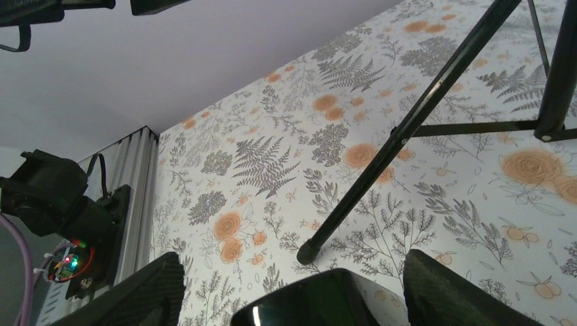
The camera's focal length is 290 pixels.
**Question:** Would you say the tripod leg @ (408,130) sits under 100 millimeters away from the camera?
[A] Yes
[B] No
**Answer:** B

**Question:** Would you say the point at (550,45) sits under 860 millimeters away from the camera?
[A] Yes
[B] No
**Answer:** A

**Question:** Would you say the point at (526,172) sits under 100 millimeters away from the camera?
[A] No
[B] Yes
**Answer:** A

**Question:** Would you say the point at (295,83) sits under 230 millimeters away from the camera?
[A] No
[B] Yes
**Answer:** A

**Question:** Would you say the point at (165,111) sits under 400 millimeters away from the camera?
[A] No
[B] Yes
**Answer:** A

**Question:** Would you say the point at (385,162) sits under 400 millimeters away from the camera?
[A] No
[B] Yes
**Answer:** B

